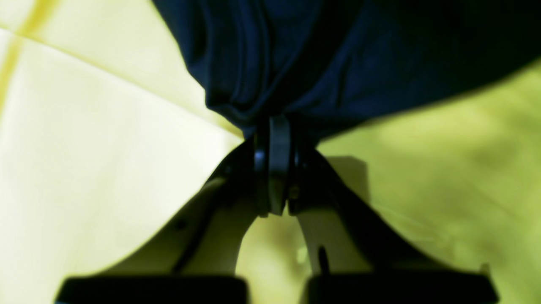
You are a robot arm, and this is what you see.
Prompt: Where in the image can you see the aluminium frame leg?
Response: not found

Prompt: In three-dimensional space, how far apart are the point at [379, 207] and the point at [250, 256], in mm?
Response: about 73 mm

